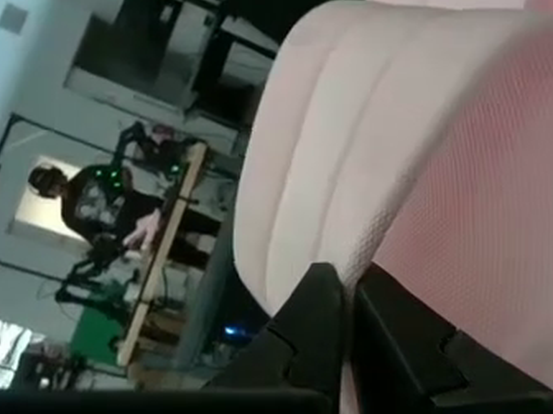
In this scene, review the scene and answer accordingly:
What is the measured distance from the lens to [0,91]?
11.869 ft

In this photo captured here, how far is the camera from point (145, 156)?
3.390 meters

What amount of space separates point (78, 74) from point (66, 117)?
31.1 centimetres

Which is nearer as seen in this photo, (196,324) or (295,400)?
(295,400)

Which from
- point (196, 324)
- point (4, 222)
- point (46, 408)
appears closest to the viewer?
point (46, 408)

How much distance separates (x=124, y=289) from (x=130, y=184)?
0.634 meters

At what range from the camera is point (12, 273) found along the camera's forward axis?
3698 millimetres

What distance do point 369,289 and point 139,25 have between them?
3288 millimetres

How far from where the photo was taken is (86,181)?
10.647 feet

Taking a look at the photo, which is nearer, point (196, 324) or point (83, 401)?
point (83, 401)

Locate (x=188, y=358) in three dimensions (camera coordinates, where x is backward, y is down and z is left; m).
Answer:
(-2.867, 0.808, 0.465)

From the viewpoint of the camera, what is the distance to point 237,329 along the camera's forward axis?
2767 mm

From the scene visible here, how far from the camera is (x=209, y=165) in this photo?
3.135 metres

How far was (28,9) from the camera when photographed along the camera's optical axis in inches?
143.74

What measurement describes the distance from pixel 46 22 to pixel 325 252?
4113 mm

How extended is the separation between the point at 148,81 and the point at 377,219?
3400 millimetres

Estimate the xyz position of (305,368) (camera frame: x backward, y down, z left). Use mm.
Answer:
(-63, 19, -3)

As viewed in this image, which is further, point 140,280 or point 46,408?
point 140,280

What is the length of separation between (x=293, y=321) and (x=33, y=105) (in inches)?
158.06

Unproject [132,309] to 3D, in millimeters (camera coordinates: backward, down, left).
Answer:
(-2926, 556, 777)

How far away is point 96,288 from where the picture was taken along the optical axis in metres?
3.135

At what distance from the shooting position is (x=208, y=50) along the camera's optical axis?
308.1 centimetres

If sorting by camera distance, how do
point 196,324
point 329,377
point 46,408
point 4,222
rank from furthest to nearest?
1. point 4,222
2. point 196,324
3. point 329,377
4. point 46,408
